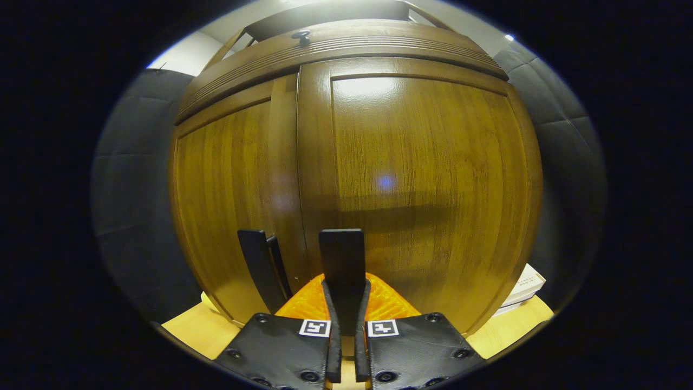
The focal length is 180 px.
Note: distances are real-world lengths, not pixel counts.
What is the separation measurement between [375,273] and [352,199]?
0.271 ft

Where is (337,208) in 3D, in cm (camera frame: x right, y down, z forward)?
(-0.9, 0.9, 14.4)

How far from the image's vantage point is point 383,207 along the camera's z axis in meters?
0.140

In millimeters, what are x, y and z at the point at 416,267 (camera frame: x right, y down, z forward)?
(65, 74, 144)

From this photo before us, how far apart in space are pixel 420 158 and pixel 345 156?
0.062 meters

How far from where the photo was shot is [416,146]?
0.129 metres

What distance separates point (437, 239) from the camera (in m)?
0.137

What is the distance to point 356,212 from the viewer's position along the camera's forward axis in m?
0.143

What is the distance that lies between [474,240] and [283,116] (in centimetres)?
22.9

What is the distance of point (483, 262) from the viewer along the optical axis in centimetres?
13.3

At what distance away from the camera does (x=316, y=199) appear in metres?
0.146

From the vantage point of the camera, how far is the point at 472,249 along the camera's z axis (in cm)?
13.3

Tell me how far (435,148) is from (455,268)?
13.3 cm

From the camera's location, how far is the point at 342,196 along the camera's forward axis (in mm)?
143

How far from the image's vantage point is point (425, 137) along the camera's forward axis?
127mm

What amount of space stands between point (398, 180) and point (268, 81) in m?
0.196

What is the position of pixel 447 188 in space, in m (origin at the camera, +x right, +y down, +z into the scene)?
(0.084, -0.010, 0.130)

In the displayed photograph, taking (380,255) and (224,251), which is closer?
(380,255)

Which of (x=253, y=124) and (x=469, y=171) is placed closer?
(x=469, y=171)

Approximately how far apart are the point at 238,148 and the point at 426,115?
7.67 inches

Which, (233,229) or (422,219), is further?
(233,229)
